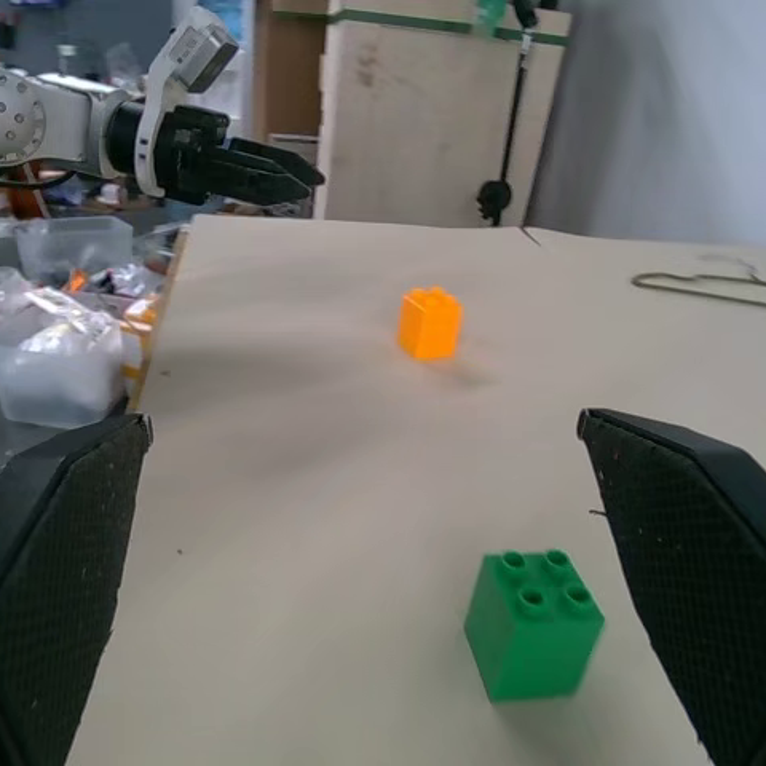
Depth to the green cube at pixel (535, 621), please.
Roughly 20.4cm.
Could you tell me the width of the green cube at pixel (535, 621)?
Roughly 5.0cm.
